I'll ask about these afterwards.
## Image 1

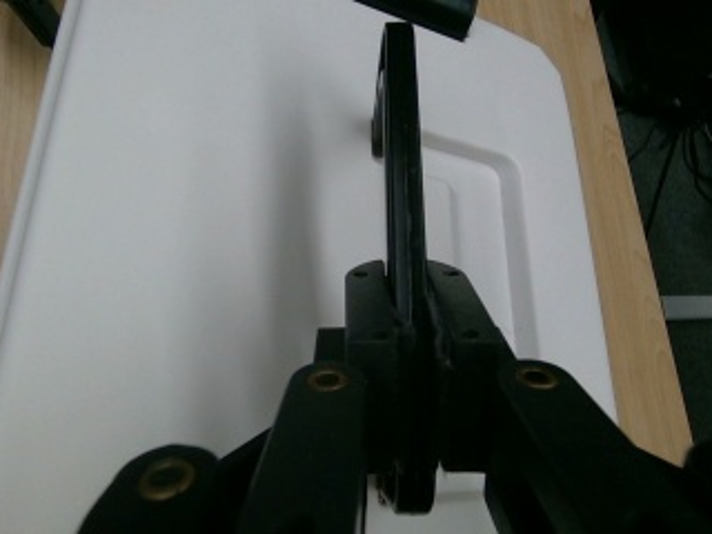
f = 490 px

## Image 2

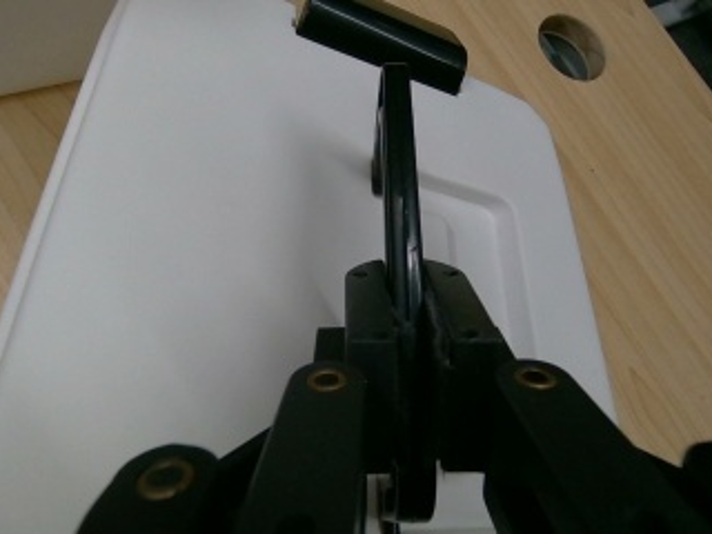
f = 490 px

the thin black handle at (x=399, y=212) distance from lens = 103 mm
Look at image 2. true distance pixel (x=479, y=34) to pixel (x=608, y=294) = 168 mm
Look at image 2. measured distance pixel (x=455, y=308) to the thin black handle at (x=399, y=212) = 27 mm
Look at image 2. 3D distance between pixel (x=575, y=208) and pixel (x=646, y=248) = 49 mm
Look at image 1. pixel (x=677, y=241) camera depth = 1369 mm
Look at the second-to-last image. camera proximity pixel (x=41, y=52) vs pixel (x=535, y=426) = Pixel (x=535, y=426)
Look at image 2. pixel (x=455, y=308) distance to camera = 85 mm
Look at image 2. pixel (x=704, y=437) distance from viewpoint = 249 mm
